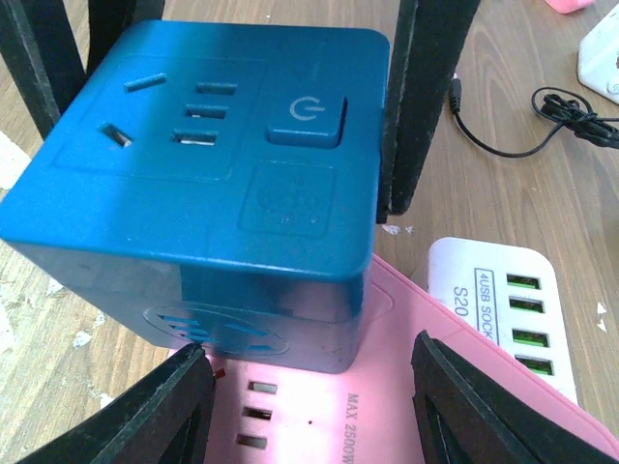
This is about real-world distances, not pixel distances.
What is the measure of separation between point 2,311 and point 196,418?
8.8 cm

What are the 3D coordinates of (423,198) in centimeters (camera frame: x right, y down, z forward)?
(5.9, -1.9, 20.1)

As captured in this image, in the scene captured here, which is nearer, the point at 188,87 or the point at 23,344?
the point at 188,87

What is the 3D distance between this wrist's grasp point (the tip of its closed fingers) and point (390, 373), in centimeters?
2.1

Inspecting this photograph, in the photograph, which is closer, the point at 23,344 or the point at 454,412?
the point at 454,412

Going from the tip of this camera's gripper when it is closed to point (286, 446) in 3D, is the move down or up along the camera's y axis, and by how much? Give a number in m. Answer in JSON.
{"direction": "down", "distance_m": 0.020}

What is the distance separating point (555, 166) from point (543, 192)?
3.1cm

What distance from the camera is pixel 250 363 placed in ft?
0.34

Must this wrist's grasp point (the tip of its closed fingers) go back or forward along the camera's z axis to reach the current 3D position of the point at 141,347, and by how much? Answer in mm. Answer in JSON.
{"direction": "forward", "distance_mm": 35}

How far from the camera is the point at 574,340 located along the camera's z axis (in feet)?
0.61

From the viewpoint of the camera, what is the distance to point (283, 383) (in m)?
0.10

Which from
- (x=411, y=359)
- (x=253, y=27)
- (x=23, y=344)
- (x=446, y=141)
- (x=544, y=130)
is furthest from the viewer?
(x=544, y=130)

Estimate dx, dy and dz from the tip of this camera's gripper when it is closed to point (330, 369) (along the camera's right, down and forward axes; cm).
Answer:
(0.4, 0.2, 0.0)

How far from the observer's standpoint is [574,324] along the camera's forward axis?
7.51 inches

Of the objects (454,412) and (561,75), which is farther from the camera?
(561,75)

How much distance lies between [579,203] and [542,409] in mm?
196

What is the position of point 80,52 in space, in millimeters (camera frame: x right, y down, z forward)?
(-110, -86, 179)

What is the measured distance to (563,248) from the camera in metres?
0.21

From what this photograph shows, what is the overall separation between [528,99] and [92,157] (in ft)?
1.00

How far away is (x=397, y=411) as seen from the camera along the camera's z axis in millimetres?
96

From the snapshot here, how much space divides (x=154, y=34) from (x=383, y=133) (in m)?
0.06

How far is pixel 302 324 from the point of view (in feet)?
0.22

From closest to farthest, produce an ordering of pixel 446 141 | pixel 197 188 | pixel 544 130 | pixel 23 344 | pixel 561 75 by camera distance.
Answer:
pixel 197 188, pixel 23 344, pixel 446 141, pixel 544 130, pixel 561 75

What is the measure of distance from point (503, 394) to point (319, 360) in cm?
4.0

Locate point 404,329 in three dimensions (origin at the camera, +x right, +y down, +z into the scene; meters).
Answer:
(0.026, 0.026, 0.104)

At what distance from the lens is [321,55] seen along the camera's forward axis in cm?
7.4

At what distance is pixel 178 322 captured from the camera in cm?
7.9
